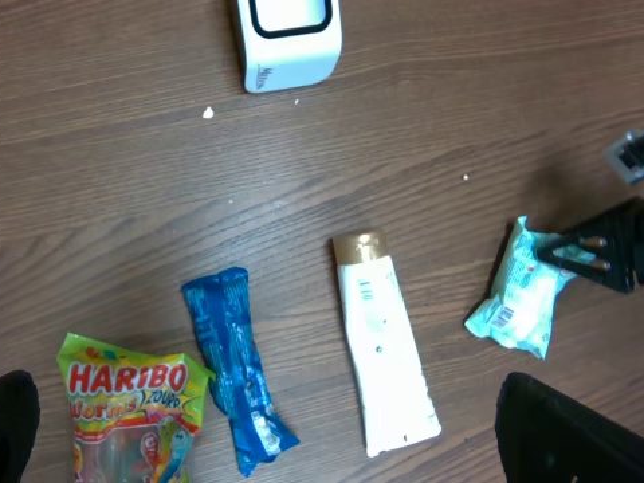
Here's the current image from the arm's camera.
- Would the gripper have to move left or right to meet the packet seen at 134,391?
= left
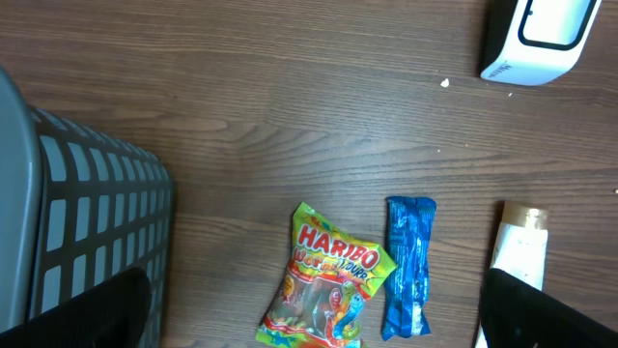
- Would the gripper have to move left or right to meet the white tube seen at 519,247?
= right
